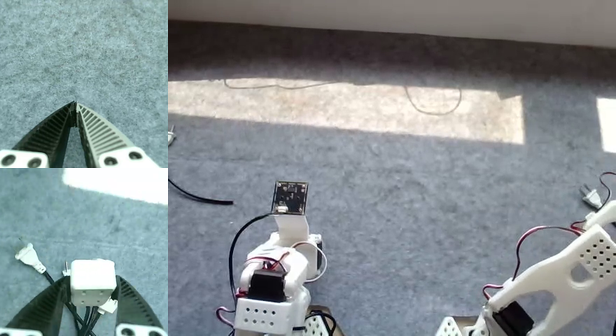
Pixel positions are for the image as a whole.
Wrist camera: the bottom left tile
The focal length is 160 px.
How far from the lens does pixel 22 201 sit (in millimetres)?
192

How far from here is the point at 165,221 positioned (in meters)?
0.265

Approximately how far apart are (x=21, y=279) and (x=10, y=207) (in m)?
0.090

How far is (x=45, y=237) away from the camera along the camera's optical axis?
0.206 meters

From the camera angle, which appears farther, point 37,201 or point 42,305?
point 37,201

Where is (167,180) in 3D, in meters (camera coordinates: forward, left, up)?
(0.256, -0.136, 0.116)

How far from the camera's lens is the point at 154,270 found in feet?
0.886

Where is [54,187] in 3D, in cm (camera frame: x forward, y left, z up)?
(20.2, 3.8, 8.3)

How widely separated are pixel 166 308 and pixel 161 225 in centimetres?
15.1

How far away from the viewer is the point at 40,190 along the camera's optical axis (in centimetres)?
19.7

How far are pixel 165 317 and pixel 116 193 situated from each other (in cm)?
23.8

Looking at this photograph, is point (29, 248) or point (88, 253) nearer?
point (29, 248)

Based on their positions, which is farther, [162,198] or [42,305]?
[162,198]

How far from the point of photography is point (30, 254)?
0.623ft

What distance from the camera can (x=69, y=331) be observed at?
0.760ft

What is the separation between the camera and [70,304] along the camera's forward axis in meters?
0.221

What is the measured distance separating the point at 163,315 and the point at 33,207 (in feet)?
0.928
